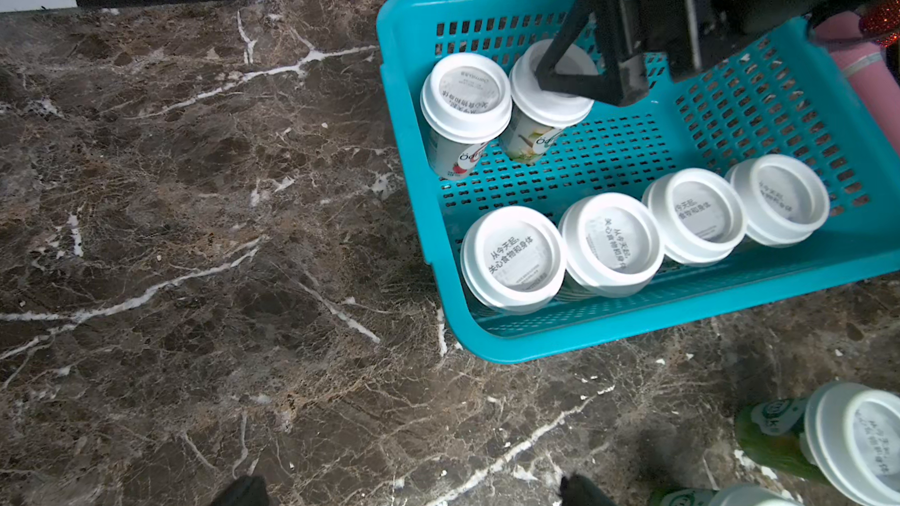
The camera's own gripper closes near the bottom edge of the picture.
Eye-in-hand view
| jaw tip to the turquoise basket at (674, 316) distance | 18.7 centimeters |
